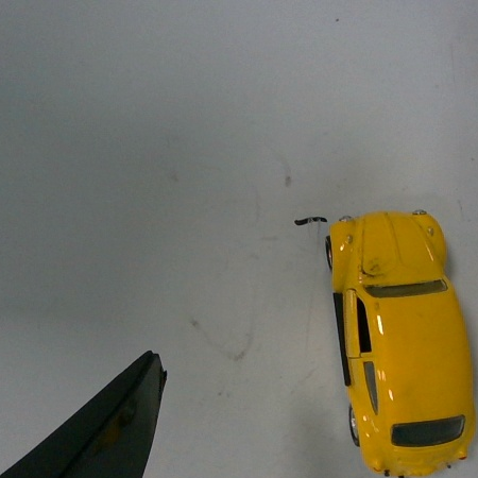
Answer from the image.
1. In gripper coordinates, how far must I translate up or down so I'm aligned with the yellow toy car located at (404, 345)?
Down by 2.8 cm.
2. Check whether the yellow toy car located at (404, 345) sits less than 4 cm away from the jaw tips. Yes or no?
No.
